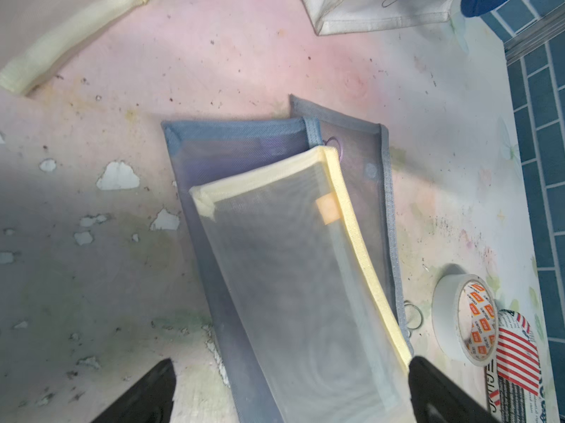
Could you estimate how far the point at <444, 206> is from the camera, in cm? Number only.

30.4

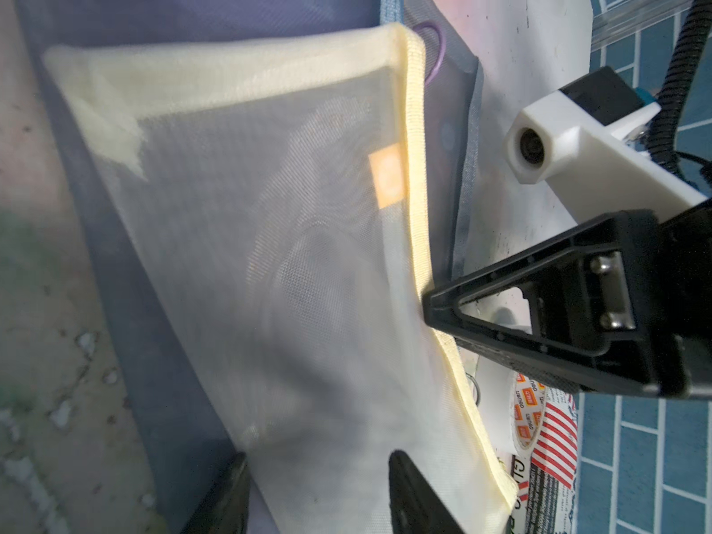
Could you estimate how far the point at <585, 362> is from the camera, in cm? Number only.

12.1

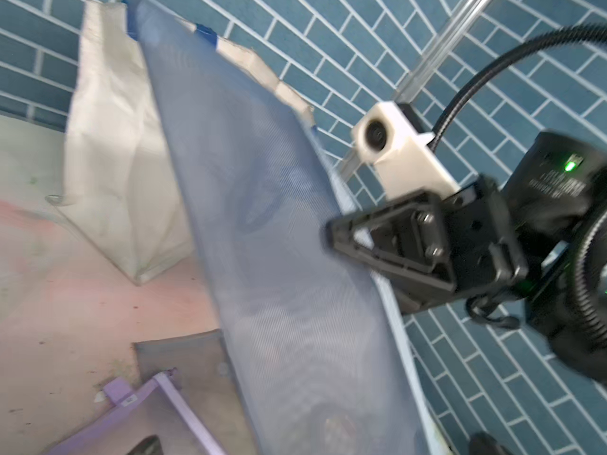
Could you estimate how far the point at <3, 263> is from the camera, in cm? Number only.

33.8

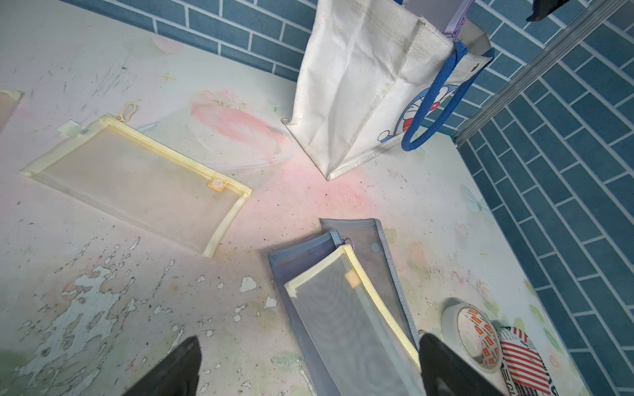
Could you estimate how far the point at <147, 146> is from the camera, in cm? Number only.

31.1

